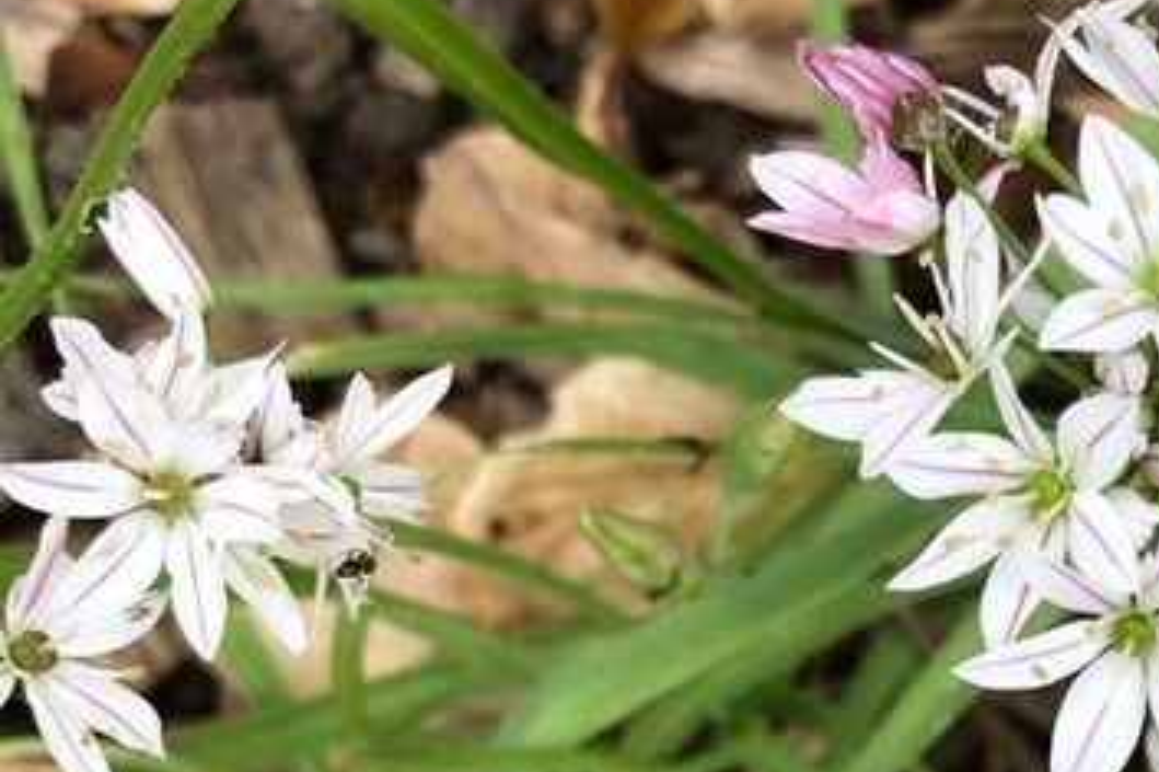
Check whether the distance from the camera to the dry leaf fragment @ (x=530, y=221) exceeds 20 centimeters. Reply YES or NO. YES
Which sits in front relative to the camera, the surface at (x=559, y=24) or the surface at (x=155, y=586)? surface at (x=155, y=586)
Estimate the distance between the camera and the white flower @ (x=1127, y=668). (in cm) 20.8
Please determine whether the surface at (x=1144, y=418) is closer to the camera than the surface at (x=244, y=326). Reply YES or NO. YES
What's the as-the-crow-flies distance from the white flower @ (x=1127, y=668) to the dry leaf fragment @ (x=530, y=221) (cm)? 10.7
